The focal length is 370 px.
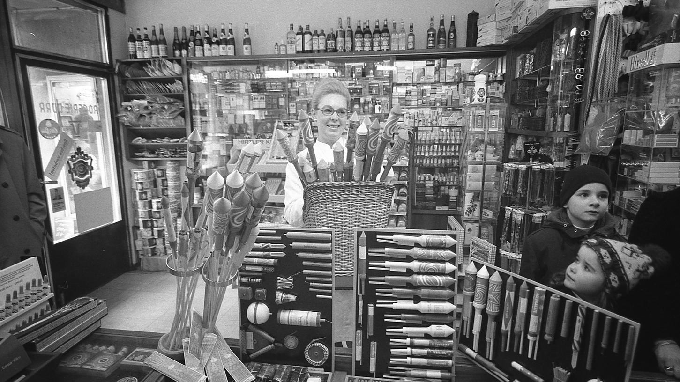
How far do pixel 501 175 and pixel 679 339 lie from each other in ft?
8.82

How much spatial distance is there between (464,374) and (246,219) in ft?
2.77

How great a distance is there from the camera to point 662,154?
2389 mm

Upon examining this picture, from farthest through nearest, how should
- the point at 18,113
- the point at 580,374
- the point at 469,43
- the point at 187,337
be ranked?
the point at 469,43, the point at 18,113, the point at 187,337, the point at 580,374

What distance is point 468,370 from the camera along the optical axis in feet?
3.89

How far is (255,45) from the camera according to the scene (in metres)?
5.09

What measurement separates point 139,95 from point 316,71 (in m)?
2.30

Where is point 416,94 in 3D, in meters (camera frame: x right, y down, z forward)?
(0.99, -1.25, 4.77)

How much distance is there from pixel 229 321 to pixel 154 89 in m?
3.40

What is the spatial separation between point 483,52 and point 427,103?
86 centimetres

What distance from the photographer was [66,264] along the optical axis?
158 inches

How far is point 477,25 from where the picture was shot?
176 inches

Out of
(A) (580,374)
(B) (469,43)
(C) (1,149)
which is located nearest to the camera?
(A) (580,374)

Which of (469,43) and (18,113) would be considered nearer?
(18,113)

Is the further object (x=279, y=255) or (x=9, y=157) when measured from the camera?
(x=9, y=157)

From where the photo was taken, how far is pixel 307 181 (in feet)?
4.55

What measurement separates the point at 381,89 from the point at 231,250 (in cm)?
399

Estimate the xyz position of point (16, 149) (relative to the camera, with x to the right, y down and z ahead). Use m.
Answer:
(-2.44, -0.31, 2.78)

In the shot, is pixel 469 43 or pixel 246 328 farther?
pixel 469 43

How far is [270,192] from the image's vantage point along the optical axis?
4.52 metres

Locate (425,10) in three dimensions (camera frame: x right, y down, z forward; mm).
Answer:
(1094, -2311, 4711)

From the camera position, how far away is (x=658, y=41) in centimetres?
243

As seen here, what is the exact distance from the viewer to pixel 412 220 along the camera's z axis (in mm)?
4973
